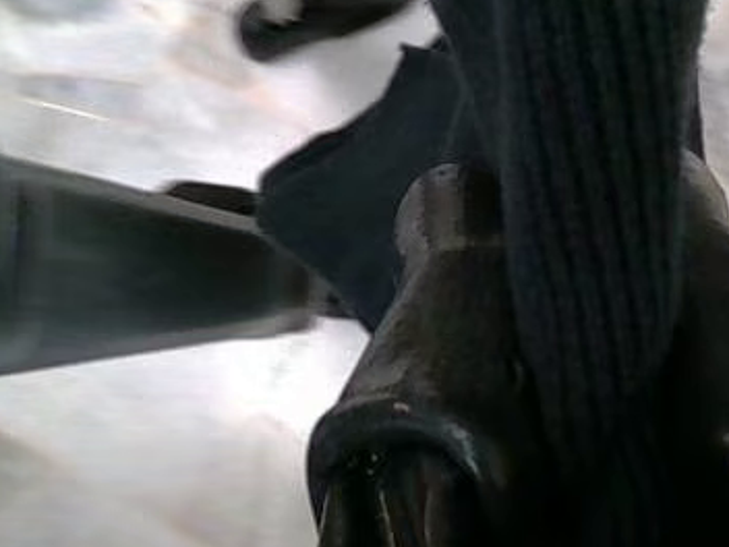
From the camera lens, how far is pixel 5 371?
0.332 metres

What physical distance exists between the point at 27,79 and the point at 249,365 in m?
0.382

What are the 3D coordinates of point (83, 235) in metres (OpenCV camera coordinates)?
(-0.106, -0.016, 0.335)

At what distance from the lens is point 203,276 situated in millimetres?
390

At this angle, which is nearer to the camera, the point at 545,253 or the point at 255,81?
the point at 545,253

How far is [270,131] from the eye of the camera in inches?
32.85

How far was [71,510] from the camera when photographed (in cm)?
89.4

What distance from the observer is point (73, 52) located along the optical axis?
89.4 centimetres

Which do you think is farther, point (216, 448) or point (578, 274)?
point (216, 448)

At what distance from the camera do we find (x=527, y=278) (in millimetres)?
58

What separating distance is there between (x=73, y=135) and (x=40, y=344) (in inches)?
23.91

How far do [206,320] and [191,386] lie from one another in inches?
18.71

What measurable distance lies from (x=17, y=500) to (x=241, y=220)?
1.992 feet

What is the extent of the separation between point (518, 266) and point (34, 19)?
95.9cm

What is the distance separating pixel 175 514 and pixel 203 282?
1.745ft

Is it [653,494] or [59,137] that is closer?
[653,494]

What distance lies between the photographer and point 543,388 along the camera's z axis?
0.195 feet

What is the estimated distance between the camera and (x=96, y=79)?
88.5cm

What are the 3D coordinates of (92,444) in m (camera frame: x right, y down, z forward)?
(-0.265, 0.165, 0.888)

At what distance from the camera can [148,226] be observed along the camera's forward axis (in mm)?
363

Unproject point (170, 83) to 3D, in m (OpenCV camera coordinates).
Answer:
(-0.195, -0.193, 0.864)
